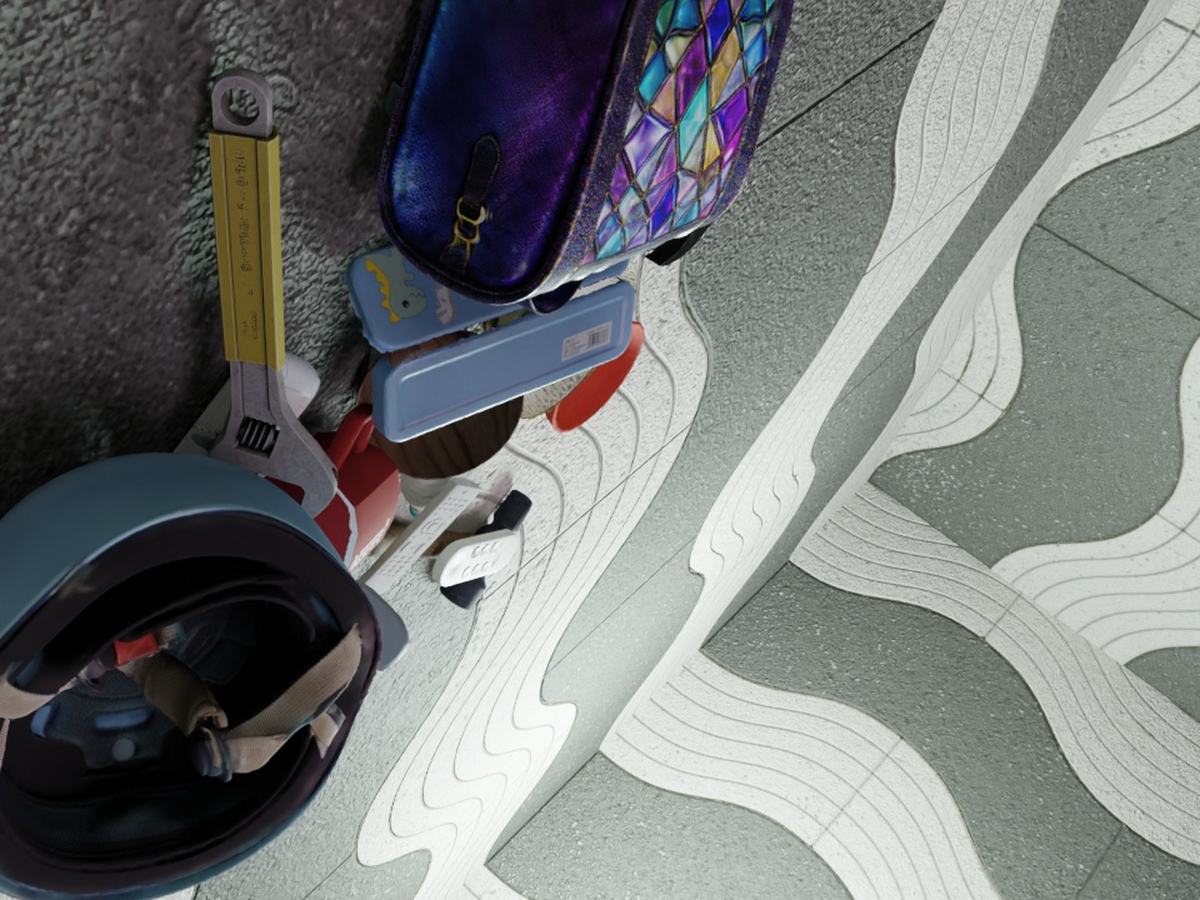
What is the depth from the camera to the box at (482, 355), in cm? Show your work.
Opposite edges: (353, 307), (636, 307)
Real size across the view ≈ 18.2 cm
Apparent size = 636 - 353 = 283 px
Focal length ≈ 1150 px
Depth = focal length × real size / apparent size = 1150 × 18.2 / 283 = 74.0 cm
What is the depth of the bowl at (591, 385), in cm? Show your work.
Opposite edges: (644, 334), (553, 428)
Real size across the view ≈ 11.7 cm
Apparent size = √((644 - 553)² + (428 - 334)²) = 131 px
Depth = focal length × real size / apparent size = 1150 × 11.7 / 131 = 102.7 cm
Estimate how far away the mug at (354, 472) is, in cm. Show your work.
Opposite edges: (357, 406), (357, 562)
Real size across the view ≈ 10.0 cm
Apparent size = 562 - 406 = 156 px
Depth = focal length × real size / apparent size = 1150 × 10.0 / 156 = 73.7 cm
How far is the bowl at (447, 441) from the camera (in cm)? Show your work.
Opposite edges: (382, 356), (484, 463)
Real size across the view ≈ 10.4 cm
Apparent size = √((484 - 382)² + (463 - 356)²) = 148 px
Depth = focal length × real size / apparent size = 1150 × 10.4 / 148 = 80.8 cm
